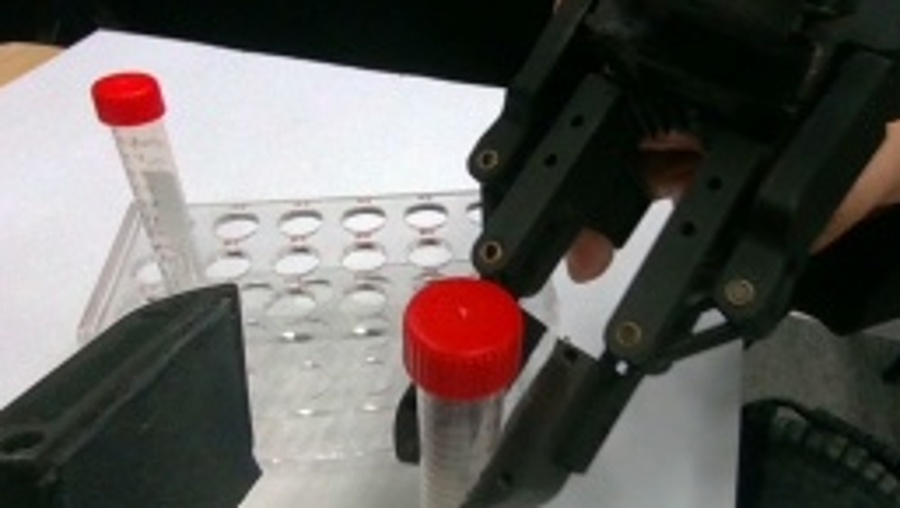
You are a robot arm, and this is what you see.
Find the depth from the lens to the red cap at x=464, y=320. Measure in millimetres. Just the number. 133
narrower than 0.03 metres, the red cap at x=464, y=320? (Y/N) Y
